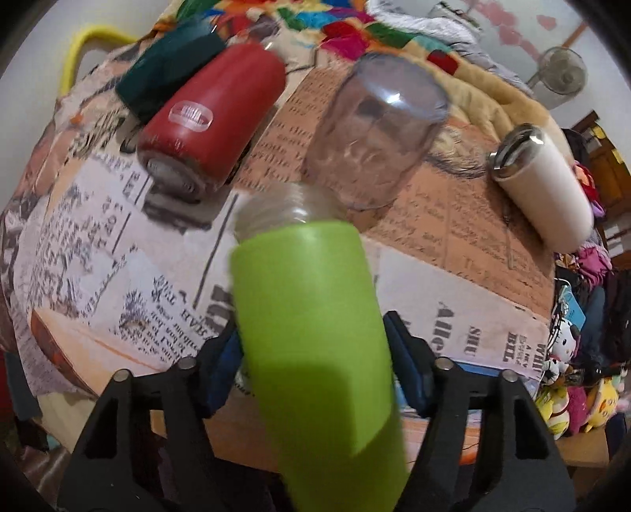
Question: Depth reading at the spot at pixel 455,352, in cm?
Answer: 14.3 cm

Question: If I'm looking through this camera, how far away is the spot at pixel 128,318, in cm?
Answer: 11.1 cm

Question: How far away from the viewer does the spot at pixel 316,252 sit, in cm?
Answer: 7.6 cm

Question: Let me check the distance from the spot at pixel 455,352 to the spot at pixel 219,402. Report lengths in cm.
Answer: 15.5 cm

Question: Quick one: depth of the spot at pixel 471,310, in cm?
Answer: 15.4 cm

